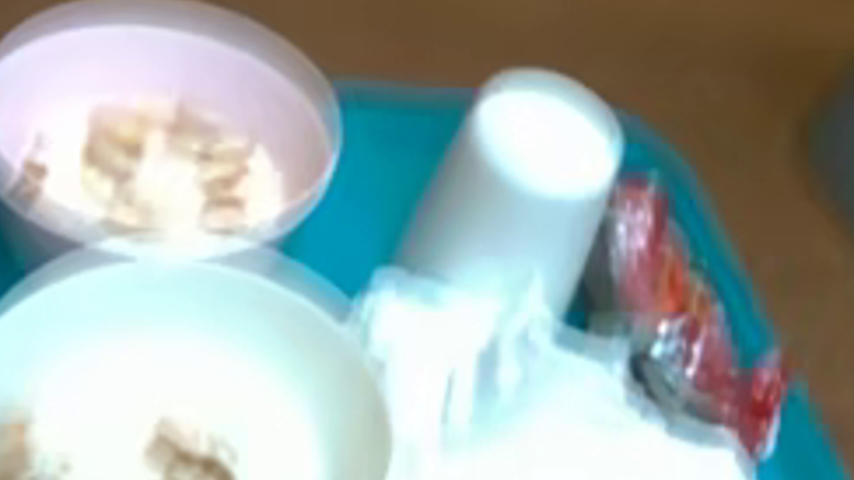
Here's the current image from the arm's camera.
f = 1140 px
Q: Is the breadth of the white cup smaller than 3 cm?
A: no
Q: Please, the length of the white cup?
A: 8 cm
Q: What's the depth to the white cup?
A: 40 cm
